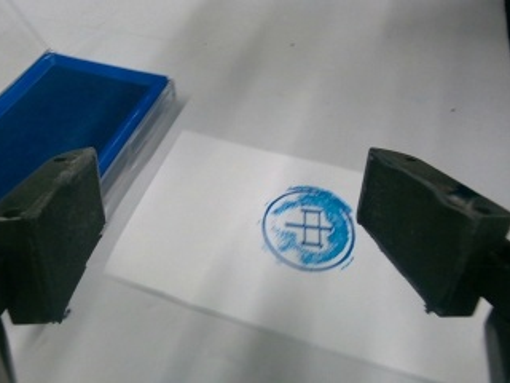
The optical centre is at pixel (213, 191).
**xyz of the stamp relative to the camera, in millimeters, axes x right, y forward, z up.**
42, 153, -16

